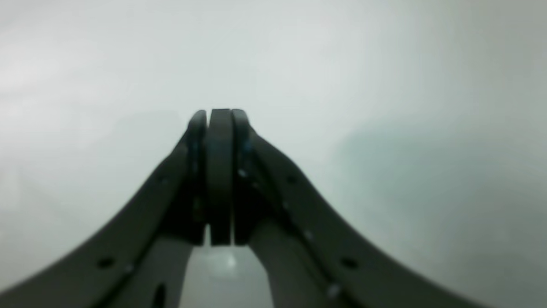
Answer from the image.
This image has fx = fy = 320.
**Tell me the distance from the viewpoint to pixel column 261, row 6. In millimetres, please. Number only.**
139

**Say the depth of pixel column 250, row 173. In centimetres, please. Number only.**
8.6

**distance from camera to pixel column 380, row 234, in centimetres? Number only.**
15.6

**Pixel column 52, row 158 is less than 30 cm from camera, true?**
Yep

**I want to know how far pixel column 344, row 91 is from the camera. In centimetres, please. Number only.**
14.5

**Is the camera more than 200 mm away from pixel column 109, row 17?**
Nope

